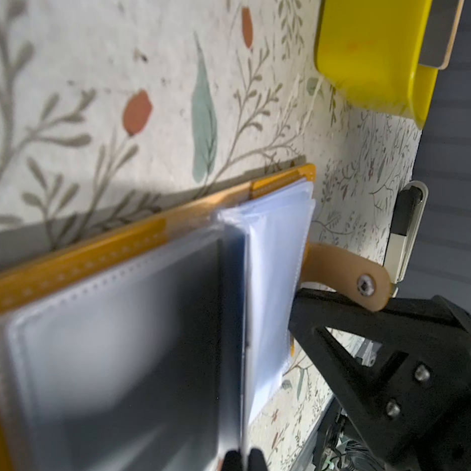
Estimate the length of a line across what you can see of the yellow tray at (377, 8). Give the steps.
Actual size ≈ 4.1 cm
Opposite edges: (315, 52), (420, 52)
Size in the image = 420 - 315 = 105 px
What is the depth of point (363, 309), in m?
0.161
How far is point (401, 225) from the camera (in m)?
0.511
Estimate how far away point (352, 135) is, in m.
0.221
